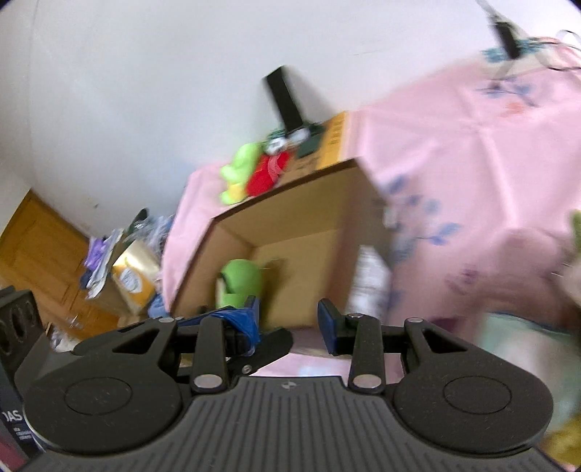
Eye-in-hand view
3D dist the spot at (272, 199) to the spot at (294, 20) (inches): 16.6
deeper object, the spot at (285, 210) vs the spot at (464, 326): spot at (285, 210)
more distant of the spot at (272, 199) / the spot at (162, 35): spot at (162, 35)
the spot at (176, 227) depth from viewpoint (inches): 33.1
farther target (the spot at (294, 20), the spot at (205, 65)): spot at (205, 65)
